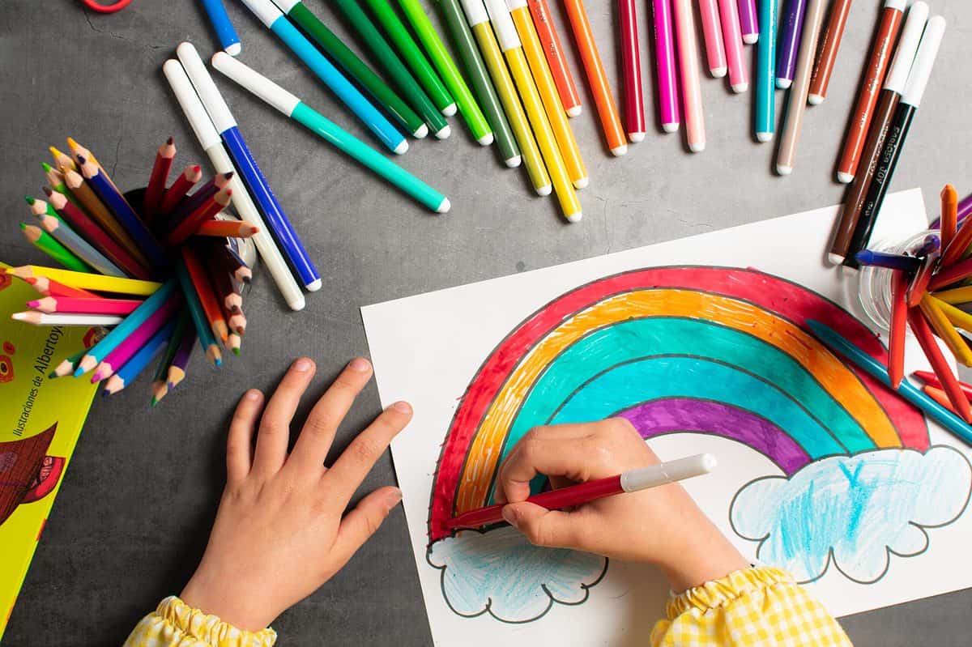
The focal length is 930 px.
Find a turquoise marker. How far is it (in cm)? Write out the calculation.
Pixel: (329, 131)
Edges: (214, 55), (447, 209)
Size in the image = √((447 - 214)² + (209 - 55)²) = 279 px
Physical size ≈ 15.1 cm
Distance from the camera = focal length × physical size / size in the image = 930 × 15.1 / 279 = 50.3 cm
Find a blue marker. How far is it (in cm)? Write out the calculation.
Pixel: (248, 167)
Edges: (181, 44), (316, 290)
Size in the image = √((316 - 181)² + (290 - 44)²) = 281 px
Physical size ≈ 14.9 cm
Distance from the camera = focal length × physical size / size in the image = 930 × 14.9 / 281 = 49.3 cm
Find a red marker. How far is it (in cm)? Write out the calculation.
Pixel: (598, 489)
Edges: (446, 525), (714, 461)
Size in the image = √((714 - 446)² + (525 - 461)²) = 276 px
Physical size ≈ 12.6 cm
Distance from the camera = focal length × physical size / size in the image = 930 × 12.6 / 276 = 42.5 cm
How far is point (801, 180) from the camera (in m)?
0.51
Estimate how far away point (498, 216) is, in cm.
51.3
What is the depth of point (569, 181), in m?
0.51
